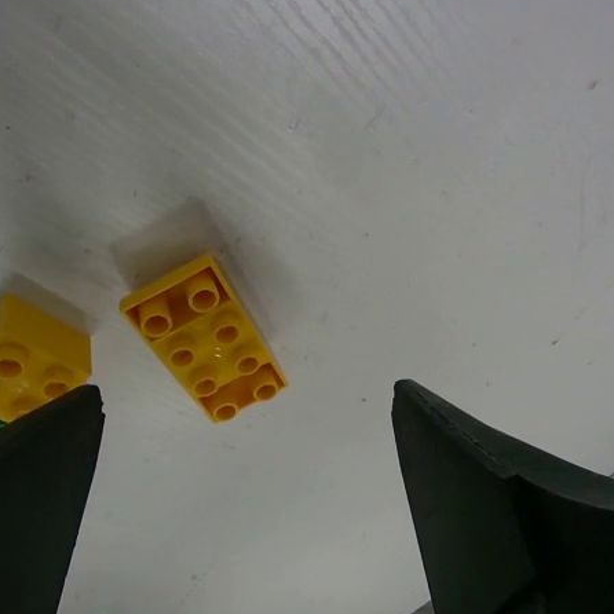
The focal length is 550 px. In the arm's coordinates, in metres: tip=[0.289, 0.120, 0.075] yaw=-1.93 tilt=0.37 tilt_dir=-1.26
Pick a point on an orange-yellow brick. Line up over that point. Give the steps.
Orange-yellow brick: at (190, 317)
Where the gripper would land: (222, 333)
Gap right in the picture: about -0.009 m
Gap up in the picture: about 0.006 m
Picture right, in the arm's axes = (cos(yaw), sin(yaw)) = (cos(-1.93), sin(-1.93)) = (-0.352, -0.936)
Picture up, in the arm's axes = (-sin(yaw), cos(yaw)) = (0.936, -0.352)
Move = gap right * picture right + gap up * picture up = -0.009 * (-0.352, -0.936) + 0.006 * (0.936, -0.352) = (0.009, 0.006) m
New position = tip + move = (0.289, 0.120) + (0.009, 0.006) = (0.298, 0.126) m
Distance to move = sqrt(0.009^2 + 0.006^2) = 0.011 m
Lined up before the move (within 0.02 m)? 0.011 < 0.02, so yes
